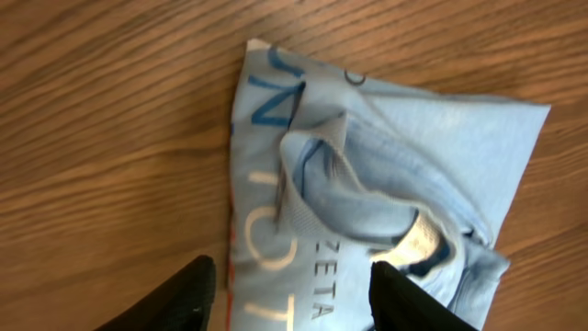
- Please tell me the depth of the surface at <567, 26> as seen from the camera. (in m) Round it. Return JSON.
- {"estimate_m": 0.19}
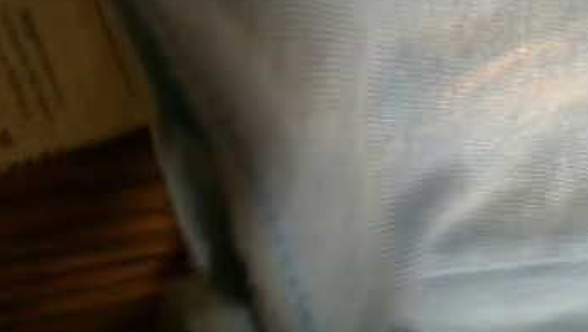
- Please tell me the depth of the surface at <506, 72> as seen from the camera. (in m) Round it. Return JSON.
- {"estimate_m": 0.09}
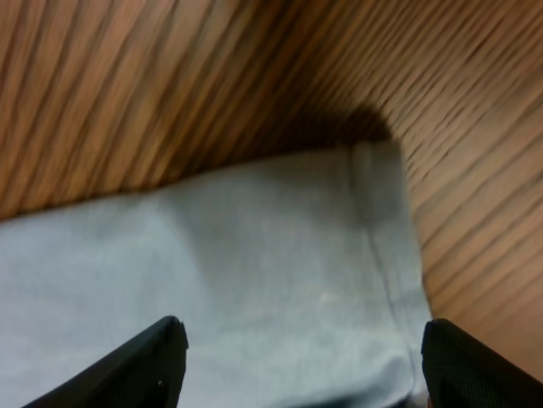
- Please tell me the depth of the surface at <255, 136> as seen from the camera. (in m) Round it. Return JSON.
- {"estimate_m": 0.11}
